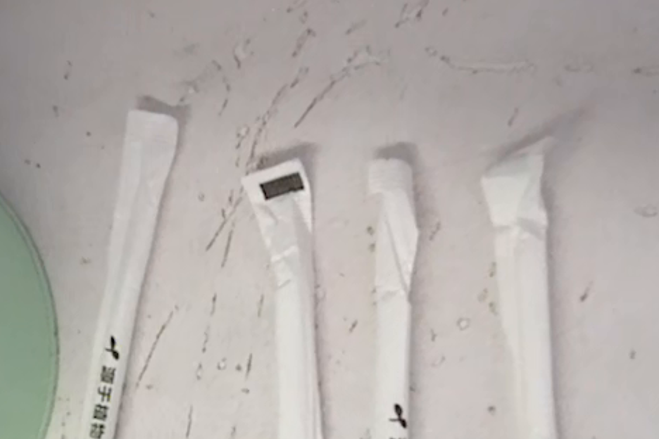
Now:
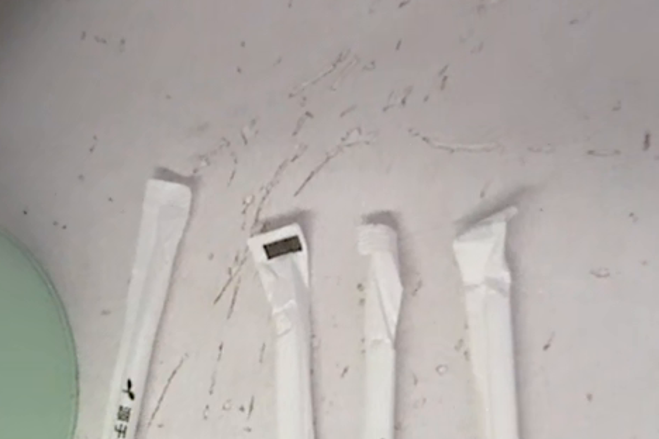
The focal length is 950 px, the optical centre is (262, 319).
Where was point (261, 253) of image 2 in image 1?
[257, 193]
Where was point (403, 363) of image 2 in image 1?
[419, 317]
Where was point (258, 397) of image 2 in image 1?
[257, 355]
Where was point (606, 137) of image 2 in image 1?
[656, 52]
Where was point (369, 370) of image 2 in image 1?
[381, 326]
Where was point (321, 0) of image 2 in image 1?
out of view
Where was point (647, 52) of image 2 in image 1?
out of view
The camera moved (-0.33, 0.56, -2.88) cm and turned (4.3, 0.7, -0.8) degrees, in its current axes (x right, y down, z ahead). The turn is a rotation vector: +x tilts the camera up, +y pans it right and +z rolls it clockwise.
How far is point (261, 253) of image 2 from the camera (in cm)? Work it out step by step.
Match in image 1: (257, 193)
Lens distortion: small, but non-square pixels can throw off triangulation
Estimated depth ≈ 25.6 cm
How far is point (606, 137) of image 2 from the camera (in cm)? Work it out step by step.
Match in image 1: (656, 52)
Lens distortion: small, but non-square pixels can throw off triangulation
Estimated depth ≈ 23.4 cm
